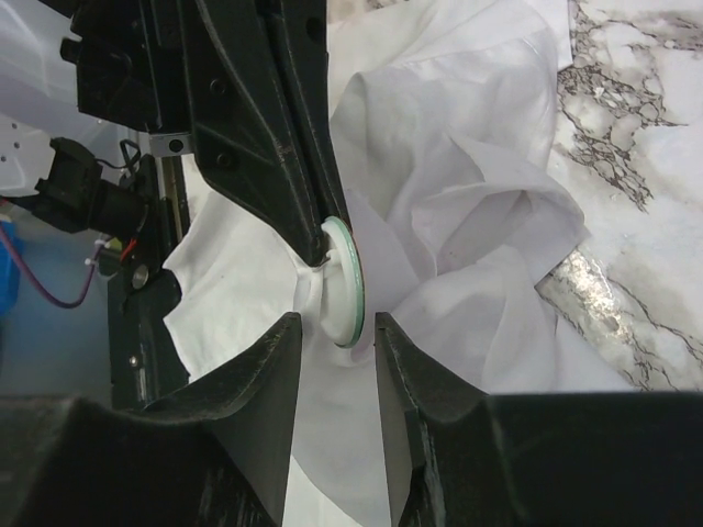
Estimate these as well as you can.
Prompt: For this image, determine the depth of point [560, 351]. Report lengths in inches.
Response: 9.2in.

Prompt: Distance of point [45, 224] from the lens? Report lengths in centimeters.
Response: 72.7cm.

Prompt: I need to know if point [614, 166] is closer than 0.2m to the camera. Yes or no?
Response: No.

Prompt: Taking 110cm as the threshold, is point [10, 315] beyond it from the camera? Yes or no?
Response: No.

